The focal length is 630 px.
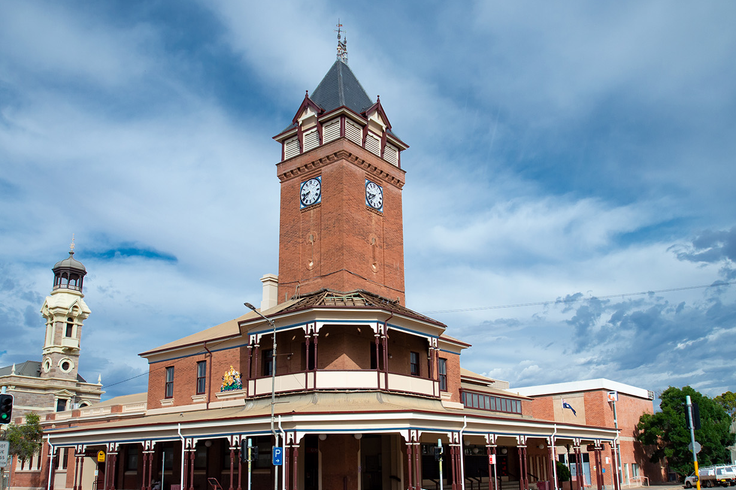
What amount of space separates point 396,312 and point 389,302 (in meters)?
5.18

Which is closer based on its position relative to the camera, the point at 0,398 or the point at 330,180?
the point at 0,398

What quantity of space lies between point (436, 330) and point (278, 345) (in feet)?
28.5

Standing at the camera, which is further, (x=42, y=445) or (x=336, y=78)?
(x=42, y=445)

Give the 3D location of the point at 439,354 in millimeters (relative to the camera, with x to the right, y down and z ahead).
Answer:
(4489, 6932, 39602)

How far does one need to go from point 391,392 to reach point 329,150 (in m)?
16.8

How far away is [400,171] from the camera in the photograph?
145 ft

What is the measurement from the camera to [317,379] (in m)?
30.6

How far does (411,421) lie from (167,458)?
59.5 ft

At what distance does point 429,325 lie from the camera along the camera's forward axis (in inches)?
1343

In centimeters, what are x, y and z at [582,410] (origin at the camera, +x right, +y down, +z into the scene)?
(1910, 1476, 5578)

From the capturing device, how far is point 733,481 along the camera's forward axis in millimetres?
50793

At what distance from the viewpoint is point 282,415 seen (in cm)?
2690

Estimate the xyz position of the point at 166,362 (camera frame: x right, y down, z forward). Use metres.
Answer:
(-13.24, 7.68, 41.17)

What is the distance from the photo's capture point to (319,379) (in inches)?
1204

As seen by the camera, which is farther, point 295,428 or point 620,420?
point 620,420

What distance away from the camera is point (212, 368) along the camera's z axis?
3778cm

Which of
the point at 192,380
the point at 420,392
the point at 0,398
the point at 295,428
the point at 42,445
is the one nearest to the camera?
the point at 0,398

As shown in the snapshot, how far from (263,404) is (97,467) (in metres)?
18.6

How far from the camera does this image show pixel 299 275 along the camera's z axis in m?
39.3

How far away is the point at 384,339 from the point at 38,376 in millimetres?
63475

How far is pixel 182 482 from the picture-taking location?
1161 inches

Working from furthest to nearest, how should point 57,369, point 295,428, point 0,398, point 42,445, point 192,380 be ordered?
point 57,369
point 42,445
point 192,380
point 295,428
point 0,398
